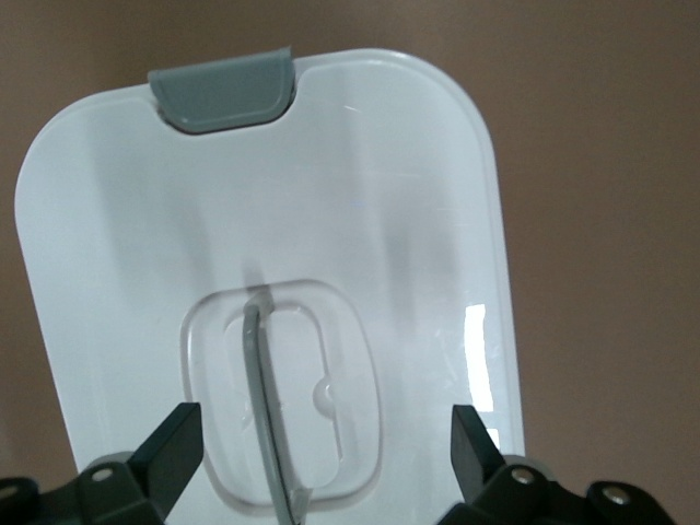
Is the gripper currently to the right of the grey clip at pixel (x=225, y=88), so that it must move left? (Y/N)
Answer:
Y
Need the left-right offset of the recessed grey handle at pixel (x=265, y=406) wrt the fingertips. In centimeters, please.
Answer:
Just about 4 centimeters left.
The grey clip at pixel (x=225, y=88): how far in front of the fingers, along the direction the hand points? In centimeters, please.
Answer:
Around 3 centimeters to go.
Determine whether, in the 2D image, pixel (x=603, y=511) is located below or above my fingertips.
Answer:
Pixel (x=603, y=511) appears below the fingertips in the 2D image.
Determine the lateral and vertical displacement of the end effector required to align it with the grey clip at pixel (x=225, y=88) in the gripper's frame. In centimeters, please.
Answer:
It's 5 centimeters left and 14 centimeters up.
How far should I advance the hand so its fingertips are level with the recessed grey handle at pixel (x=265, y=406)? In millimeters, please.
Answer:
Looks like 54 millimeters.
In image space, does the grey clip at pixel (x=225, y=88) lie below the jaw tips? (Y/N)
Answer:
N.
